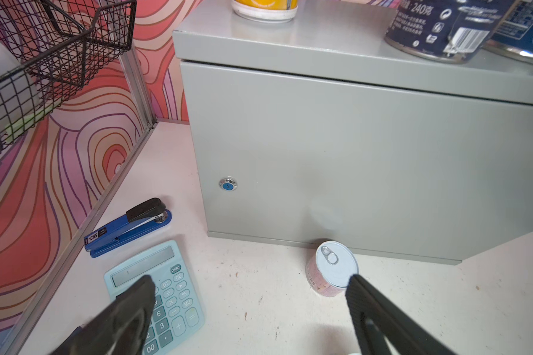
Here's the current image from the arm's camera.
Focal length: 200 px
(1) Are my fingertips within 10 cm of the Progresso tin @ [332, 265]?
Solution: No
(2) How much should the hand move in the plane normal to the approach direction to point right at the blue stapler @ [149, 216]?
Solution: 19.5 cm left; 15.5 cm down
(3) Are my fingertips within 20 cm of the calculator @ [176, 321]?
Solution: No
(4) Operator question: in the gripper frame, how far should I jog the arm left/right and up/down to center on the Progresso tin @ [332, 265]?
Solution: 14.5 cm right; 19.9 cm down
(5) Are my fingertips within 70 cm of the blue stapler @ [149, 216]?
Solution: Yes
